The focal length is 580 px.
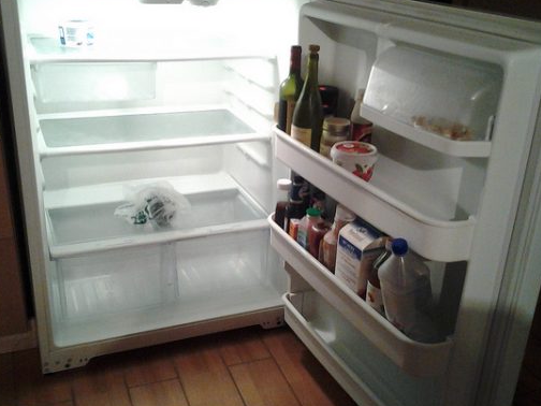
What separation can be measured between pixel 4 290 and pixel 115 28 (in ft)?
2.93

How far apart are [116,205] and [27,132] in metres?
0.66

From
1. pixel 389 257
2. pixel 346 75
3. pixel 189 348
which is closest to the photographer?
pixel 389 257

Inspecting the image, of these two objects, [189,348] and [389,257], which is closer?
[389,257]

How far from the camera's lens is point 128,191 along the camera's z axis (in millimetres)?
2003

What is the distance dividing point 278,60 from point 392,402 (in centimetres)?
100

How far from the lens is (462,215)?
1.14 metres

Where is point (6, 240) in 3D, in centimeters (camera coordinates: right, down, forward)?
(-75, 10, 162)

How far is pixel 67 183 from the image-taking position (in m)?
2.11

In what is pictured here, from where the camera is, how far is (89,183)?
2.16 meters

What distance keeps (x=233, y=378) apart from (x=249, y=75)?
3.23ft

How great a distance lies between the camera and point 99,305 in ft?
6.10

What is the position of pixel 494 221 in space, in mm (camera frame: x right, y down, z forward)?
(403, 34, 1052)

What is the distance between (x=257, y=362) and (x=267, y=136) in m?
0.70

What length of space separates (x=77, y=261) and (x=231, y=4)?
3.08 ft

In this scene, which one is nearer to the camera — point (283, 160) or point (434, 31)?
point (434, 31)

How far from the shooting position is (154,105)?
212 cm

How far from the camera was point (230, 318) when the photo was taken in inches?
73.2

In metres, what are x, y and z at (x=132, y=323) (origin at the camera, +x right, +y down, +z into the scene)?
(-0.43, 0.37, 1.79)

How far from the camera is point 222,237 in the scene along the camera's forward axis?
1.90 m

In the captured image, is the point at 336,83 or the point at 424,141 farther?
the point at 336,83

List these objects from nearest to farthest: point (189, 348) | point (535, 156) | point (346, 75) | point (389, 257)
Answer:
point (535, 156) → point (389, 257) → point (346, 75) → point (189, 348)

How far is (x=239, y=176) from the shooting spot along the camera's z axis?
7.28 ft
